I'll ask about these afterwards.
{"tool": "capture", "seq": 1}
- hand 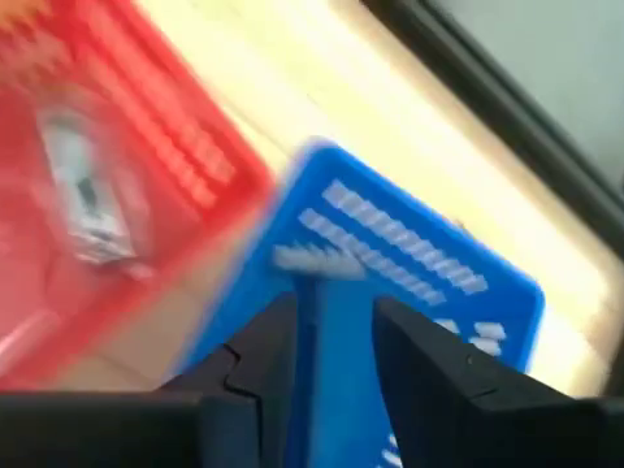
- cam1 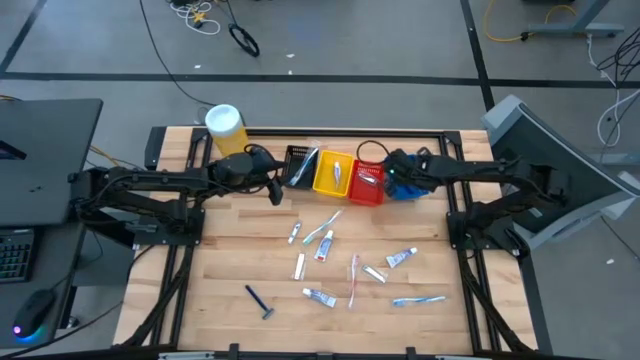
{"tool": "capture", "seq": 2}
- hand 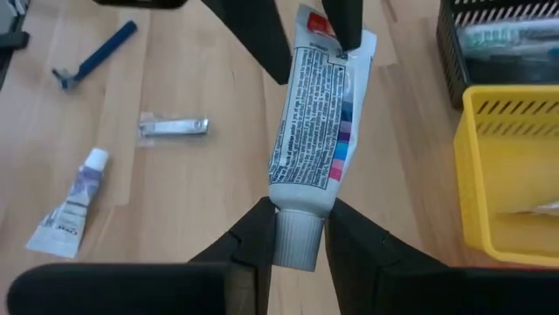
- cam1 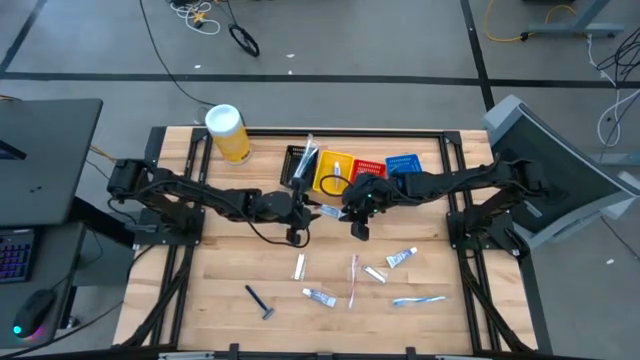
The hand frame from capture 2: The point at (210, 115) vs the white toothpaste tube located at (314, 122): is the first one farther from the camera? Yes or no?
Yes
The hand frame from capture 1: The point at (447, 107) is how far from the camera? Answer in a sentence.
The point at (447, 107) sits about 24.5 cm away.
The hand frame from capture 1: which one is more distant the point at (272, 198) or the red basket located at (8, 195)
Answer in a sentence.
That would be the red basket located at (8, 195).
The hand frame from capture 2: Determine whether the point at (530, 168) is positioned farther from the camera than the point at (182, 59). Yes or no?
No
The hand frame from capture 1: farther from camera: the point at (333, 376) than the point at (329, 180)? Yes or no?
Yes
